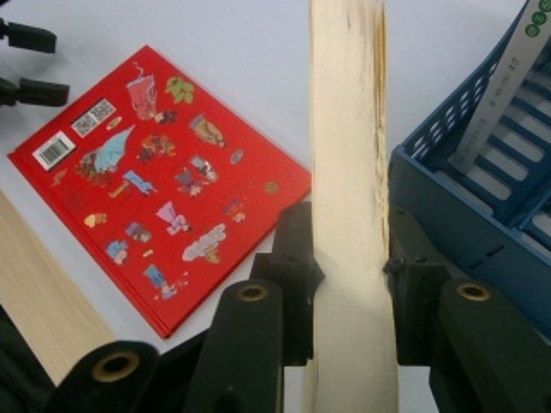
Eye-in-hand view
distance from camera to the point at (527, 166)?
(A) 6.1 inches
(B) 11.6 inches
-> B
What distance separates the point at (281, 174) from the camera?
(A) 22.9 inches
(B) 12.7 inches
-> B
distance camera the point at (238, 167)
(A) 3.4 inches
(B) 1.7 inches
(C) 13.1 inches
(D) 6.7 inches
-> C
